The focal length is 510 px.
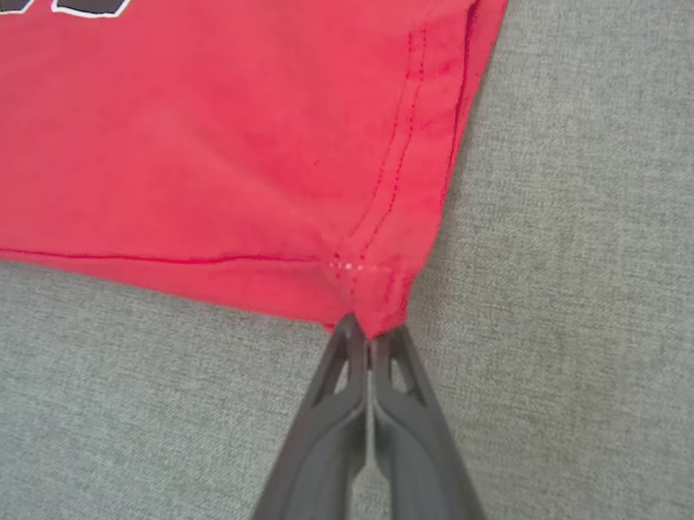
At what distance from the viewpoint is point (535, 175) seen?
13.7 centimetres

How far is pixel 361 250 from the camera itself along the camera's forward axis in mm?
125

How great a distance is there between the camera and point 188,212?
6.01 inches

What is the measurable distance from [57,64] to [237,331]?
13.4cm

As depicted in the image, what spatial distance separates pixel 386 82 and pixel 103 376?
11.9 cm

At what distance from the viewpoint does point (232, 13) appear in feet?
0.586

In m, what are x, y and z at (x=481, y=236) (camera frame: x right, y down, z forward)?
(0.036, -0.006, 0.133)

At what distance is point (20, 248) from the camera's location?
167 millimetres

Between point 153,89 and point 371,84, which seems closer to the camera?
point 371,84

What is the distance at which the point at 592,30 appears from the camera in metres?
0.154

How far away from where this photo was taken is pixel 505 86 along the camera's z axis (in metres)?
0.151

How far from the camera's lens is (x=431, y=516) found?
0.194 feet

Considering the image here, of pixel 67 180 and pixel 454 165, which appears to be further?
pixel 67 180

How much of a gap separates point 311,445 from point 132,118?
0.472ft

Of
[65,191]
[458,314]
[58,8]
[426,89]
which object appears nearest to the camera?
[458,314]

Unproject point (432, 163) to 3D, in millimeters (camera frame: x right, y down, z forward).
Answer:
(24, -27, 140)

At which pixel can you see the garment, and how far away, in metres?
(190, 110), 0.167 metres

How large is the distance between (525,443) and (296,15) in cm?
14.9
